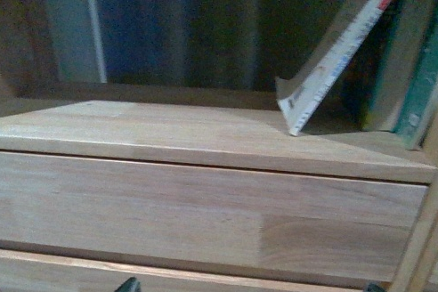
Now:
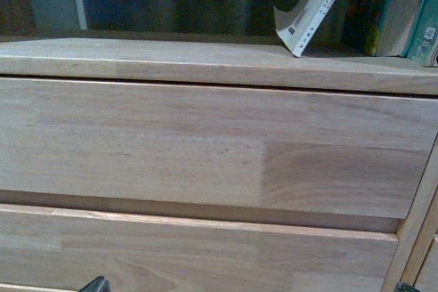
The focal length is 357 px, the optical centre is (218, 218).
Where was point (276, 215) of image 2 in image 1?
[273, 273]
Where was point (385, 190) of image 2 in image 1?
[372, 257]
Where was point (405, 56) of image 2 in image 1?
[394, 132]
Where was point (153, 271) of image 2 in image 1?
out of view
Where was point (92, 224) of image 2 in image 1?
[107, 275]
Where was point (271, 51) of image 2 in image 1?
[271, 123]
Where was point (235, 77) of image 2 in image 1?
[236, 161]
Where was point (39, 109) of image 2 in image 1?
[63, 180]
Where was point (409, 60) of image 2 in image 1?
[397, 138]
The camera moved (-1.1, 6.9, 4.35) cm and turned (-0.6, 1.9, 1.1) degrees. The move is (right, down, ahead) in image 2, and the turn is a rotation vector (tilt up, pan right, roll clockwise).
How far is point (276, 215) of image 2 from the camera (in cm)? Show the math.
Match in image 1: (273, 273)
Lens distortion: small
With the camera's turn undone = (273, 273) rotated by (0.6, -1.9, -1.1) degrees = (262, 268)
Shift in y = 268 − 215 = 53 px
Pixels from centre = 268 − 218 = 50 px
Depth = (focal length × move down − pixels from centre × move ahead) ÷ shift = (357 × 6.9 − 50 × 4.35) ÷ 53 = (2463.3 − 217.5) ÷ 53 = 2245.8 ÷ 53 = 42.4 cm
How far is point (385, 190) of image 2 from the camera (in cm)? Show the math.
Match in image 1: (372, 257)
Lens distortion: small
With the camera's turn undone = (372, 257) rotated by (0.6, -1.9, -1.1) degrees = (359, 250)
Shift in y = 250 − 190 = 60 px
Pixels from centre = 250 − 218 = 32 px
Depth = (focal length × move down − pixels from centre × move ahead) ÷ shift = (357 × 6.9 − 32 × 4.35) ÷ 60 = (2463.3 − 139.2) ÷ 60 = 2324.1 ÷ 60 = 38.7 cm
